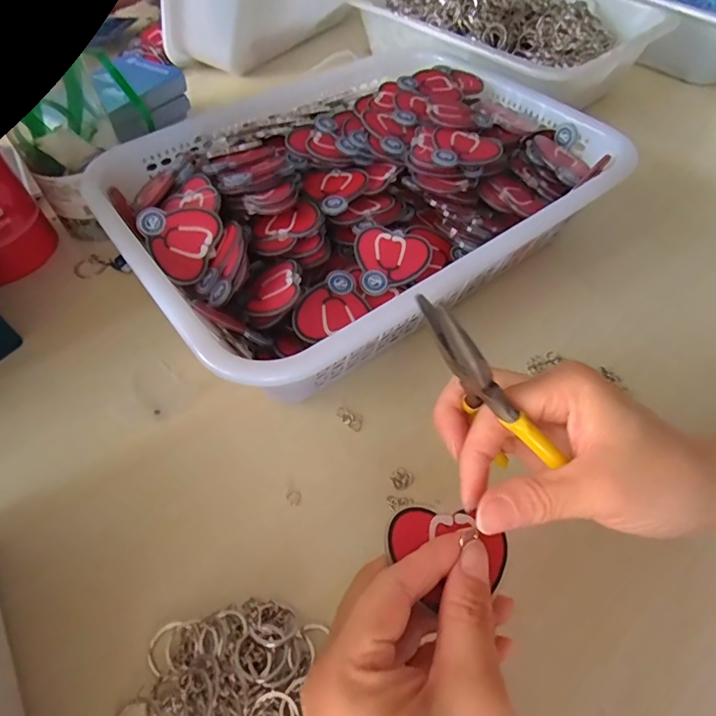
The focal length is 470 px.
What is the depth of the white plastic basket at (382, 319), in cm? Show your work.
Edge pixels: (205, 369), (588, 114)
Physical span ≈ 37.0 cm
Span in the image = √((588 - 205)² + (369 - 114)²) = 460 px
Depth = focal length × physical span / span in the image = 470 × 37.0 / 460 = 37.8 cm
